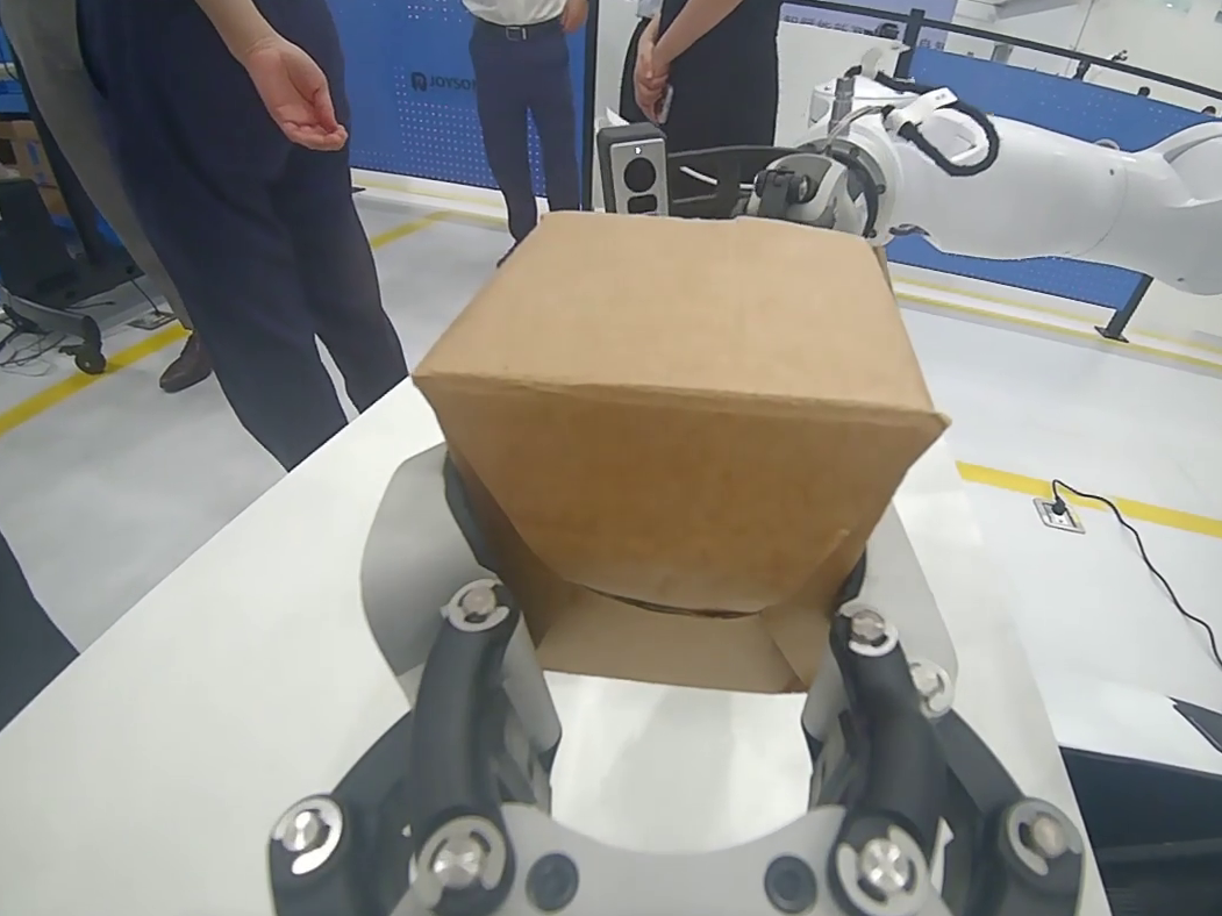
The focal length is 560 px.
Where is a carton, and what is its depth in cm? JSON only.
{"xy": [677, 424], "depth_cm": 7.5}
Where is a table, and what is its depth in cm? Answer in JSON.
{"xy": [176, 751], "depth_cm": 26.6}
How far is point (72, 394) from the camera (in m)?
1.47
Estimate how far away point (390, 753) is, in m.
0.08
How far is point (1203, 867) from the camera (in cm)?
56.1
